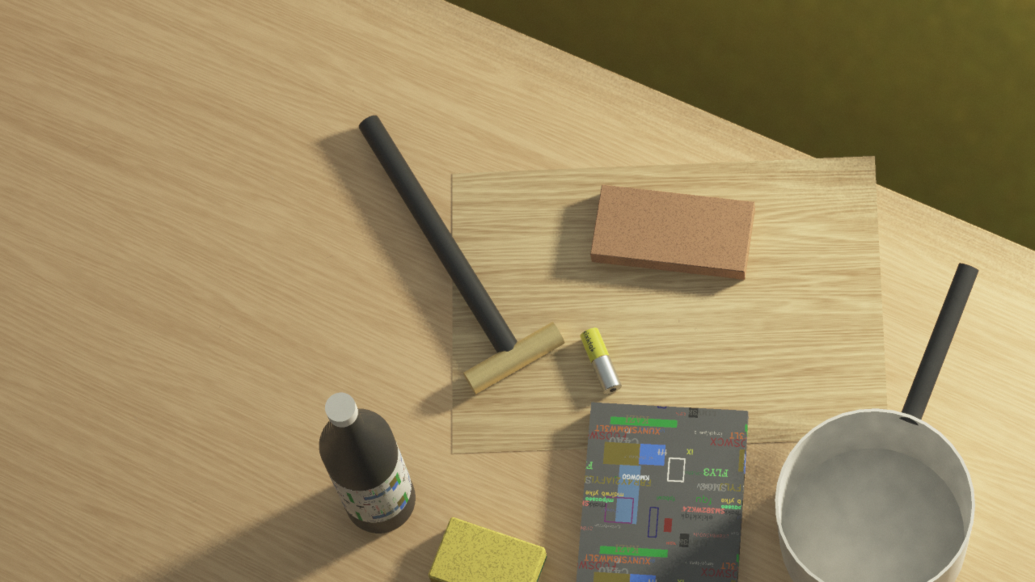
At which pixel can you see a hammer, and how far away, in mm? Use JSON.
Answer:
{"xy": [460, 271], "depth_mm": 3456}

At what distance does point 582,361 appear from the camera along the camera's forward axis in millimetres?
3434

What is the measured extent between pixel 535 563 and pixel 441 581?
100 mm

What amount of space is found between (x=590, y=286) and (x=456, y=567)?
348mm

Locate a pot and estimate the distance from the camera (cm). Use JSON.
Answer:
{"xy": [881, 485], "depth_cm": 335.2}

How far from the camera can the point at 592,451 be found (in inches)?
132.77

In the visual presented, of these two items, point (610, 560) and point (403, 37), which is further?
point (403, 37)

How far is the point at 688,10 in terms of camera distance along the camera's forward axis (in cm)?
395.0

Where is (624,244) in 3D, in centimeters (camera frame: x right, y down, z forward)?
(11.5, -5.0, 345.1)

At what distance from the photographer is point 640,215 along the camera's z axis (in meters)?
3.462

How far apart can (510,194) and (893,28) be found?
0.525m

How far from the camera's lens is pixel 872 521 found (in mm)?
3339

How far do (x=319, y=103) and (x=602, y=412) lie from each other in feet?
1.621

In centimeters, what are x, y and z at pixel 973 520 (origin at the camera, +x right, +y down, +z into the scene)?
(45.6, 22.9, 321.5)

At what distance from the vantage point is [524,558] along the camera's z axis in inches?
131.28

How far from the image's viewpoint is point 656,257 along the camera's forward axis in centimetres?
344.3

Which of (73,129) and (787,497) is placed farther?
(73,129)

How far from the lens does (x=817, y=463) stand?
336.0 centimetres
